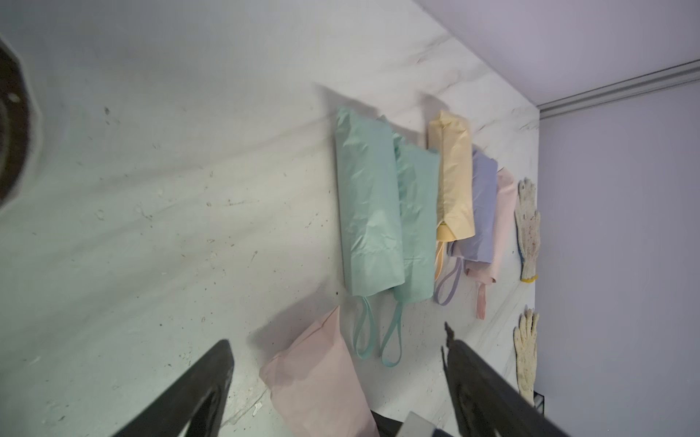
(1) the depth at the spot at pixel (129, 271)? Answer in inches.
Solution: Roughly 6.4 in
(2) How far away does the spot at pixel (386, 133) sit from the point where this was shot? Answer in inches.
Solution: Roughly 10.1 in
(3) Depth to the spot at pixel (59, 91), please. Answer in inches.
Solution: Roughly 5.6 in
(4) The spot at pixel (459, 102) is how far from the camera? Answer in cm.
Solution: Roughly 40.6 cm
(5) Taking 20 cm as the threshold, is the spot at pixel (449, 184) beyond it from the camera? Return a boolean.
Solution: True
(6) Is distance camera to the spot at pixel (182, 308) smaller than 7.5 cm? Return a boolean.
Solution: False
